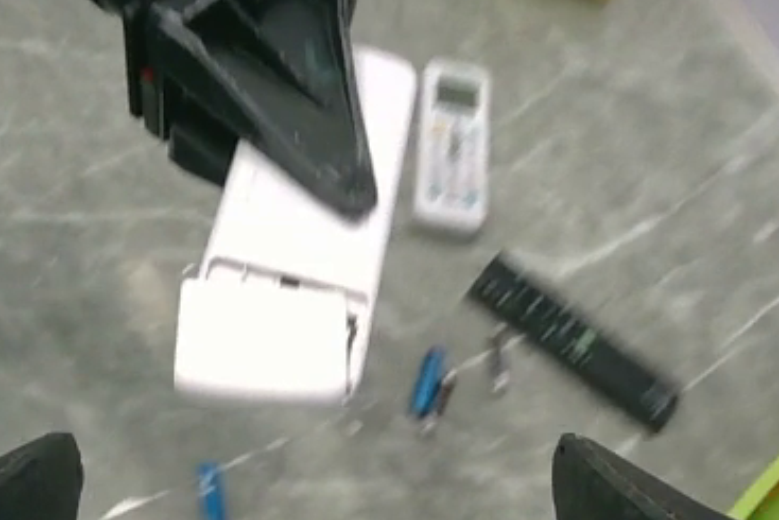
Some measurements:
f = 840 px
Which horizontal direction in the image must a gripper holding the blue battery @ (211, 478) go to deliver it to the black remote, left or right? Right.
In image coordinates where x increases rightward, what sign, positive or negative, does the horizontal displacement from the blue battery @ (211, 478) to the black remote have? Positive.
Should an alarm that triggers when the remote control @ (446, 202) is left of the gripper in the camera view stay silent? Yes.
